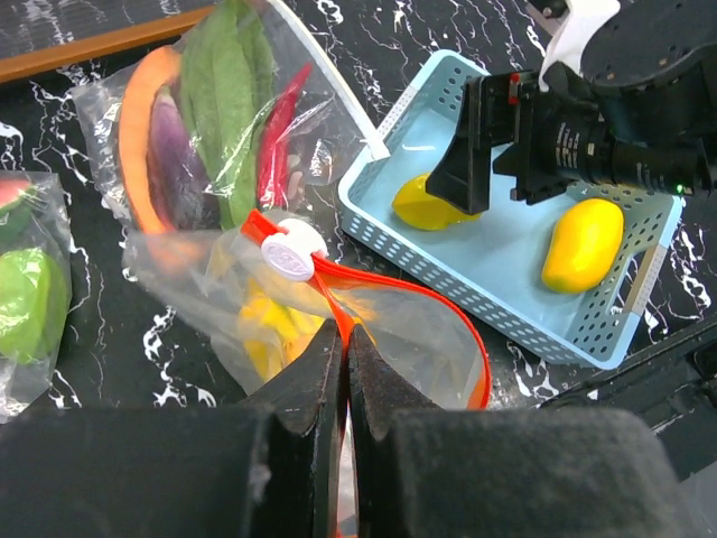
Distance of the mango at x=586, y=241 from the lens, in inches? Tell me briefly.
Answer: Looking through the camera, the mango at x=586, y=241 is about 17.5 in away.
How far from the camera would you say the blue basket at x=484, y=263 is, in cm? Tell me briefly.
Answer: From where the picture was taken, the blue basket at x=484, y=263 is about 47.7 cm away.
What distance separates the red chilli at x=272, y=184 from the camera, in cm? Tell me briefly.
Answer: The red chilli at x=272, y=184 has a depth from the camera of 42.0 cm.
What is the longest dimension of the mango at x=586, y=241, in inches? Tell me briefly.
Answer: Lengthwise, the mango at x=586, y=241 comes in at around 4.2 in.
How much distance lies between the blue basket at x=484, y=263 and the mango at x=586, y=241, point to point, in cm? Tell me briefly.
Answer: The estimated distance from the mango at x=586, y=241 to the blue basket at x=484, y=263 is 10.3 cm.
